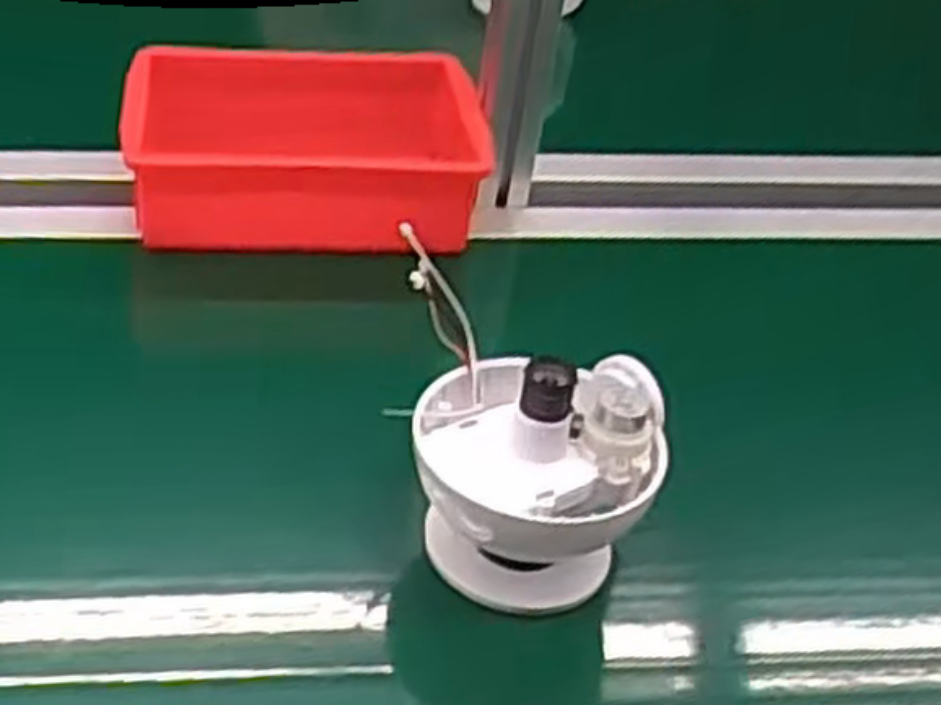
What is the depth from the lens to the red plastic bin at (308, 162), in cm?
86.8
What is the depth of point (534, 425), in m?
0.54
